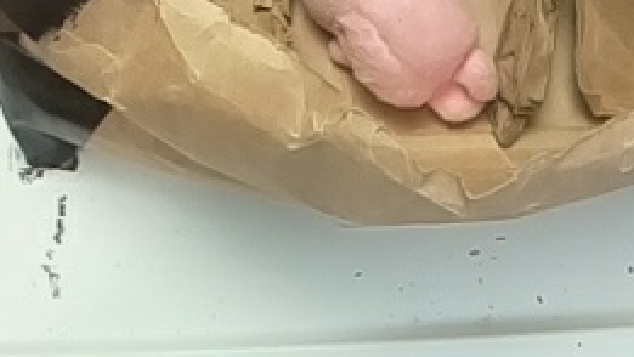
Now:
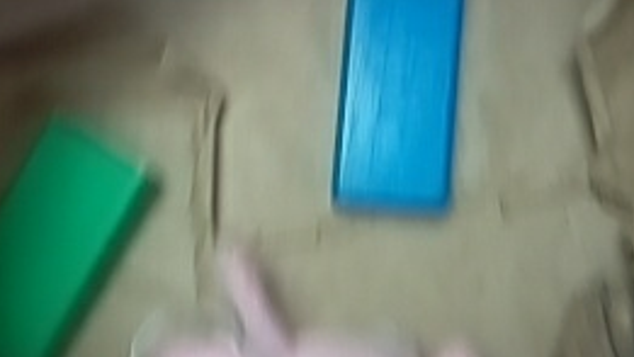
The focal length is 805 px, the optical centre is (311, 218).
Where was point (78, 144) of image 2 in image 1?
out of view
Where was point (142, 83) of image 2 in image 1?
out of view
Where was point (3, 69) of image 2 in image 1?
out of view
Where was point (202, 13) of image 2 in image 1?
out of view
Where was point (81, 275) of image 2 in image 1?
out of view
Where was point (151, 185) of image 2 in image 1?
out of view
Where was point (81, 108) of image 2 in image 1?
out of view
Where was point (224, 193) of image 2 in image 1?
out of view
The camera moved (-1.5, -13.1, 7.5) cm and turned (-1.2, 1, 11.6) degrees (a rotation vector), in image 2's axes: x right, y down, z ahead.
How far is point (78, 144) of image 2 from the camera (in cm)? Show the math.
In image 1: out of view, so can't triangulate
Depth ~ 20.3 cm
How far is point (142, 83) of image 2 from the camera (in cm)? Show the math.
In image 1: out of view, so can't triangulate
Depth ~ 21.5 cm
